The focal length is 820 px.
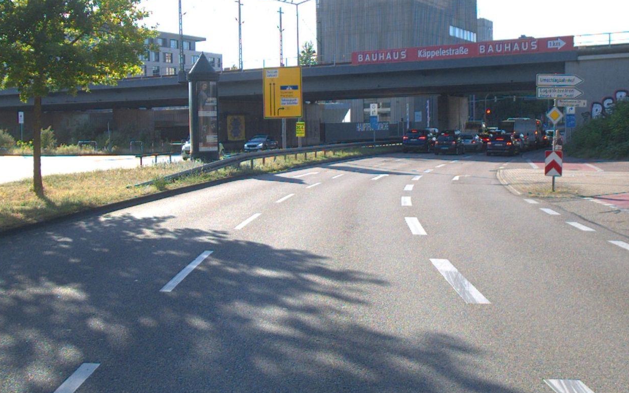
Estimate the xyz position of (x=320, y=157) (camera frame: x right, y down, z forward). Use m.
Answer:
(0.37, -2.24, 48.91)

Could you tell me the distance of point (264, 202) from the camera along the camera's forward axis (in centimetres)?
2074

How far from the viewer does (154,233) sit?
13.8 m

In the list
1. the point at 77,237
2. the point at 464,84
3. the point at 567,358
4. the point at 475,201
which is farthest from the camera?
the point at 464,84

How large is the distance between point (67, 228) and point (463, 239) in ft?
22.8

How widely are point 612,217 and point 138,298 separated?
1288 centimetres

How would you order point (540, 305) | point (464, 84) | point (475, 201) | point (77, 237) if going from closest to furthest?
point (540, 305)
point (77, 237)
point (475, 201)
point (464, 84)

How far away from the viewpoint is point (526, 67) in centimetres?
6133

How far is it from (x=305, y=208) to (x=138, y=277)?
1006cm

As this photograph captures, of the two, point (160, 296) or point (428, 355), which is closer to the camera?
point (428, 355)

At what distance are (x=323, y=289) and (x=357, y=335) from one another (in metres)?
2.11

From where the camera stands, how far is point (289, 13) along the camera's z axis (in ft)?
160

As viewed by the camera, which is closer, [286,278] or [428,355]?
[428,355]

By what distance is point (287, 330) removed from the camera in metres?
7.08

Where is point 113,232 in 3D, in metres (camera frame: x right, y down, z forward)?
(-3.44, 0.58, 13.98)

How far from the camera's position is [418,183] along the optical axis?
3048cm

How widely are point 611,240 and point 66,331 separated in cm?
1030

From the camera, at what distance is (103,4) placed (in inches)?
822

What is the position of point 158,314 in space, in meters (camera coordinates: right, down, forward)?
(-1.45, 1.04, 7.61)

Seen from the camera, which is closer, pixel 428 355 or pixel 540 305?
pixel 428 355

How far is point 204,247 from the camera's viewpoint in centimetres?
1224

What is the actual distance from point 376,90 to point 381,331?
219ft

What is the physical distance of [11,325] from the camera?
689 centimetres
